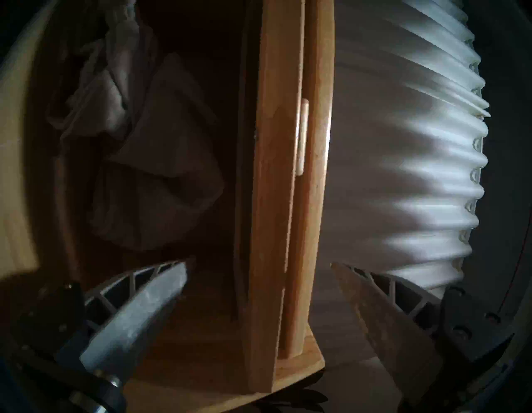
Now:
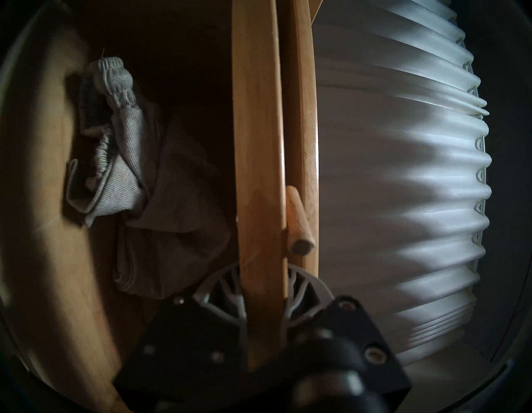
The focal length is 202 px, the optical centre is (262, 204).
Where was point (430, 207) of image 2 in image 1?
[423, 200]
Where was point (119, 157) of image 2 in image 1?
[106, 71]
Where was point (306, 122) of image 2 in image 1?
[322, 48]
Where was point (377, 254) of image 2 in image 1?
[366, 241]
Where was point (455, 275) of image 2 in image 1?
[439, 270]
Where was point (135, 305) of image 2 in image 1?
[111, 257]
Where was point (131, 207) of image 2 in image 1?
[111, 129]
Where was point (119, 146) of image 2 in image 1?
[108, 61]
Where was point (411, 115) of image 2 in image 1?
[415, 106]
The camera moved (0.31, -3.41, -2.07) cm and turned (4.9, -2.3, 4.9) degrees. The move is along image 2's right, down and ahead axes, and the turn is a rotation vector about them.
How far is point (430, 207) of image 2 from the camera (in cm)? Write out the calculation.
In image 1: (423, 200)
Lens distortion: too large to triangulate
Estimated depth ~ 111.4 cm
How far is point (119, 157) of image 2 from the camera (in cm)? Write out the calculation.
In image 1: (106, 71)
Lens distortion: too large to triangulate
Estimated depth ~ 14.5 cm
